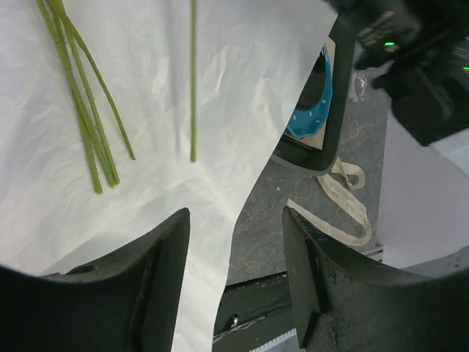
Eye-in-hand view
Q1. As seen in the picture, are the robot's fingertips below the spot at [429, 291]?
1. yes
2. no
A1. 2

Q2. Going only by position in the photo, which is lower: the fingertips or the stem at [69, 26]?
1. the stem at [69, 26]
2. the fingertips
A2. 2

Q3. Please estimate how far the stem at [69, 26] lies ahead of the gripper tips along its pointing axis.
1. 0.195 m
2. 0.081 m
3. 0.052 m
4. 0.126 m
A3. 1

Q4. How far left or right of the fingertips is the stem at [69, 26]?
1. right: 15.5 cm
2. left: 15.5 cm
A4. 2

